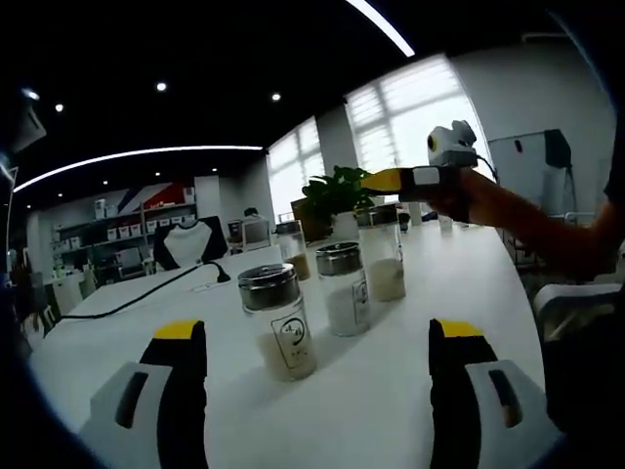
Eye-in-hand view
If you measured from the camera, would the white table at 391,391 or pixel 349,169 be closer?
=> the white table at 391,391
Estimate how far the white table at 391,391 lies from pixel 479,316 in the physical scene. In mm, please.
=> 122 mm
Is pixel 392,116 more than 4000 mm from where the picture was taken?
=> nope
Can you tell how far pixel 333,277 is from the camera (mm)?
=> 181 mm
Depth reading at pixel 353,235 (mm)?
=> 940 mm
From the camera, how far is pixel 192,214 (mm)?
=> 4211 mm
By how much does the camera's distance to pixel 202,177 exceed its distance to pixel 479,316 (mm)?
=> 4403 mm
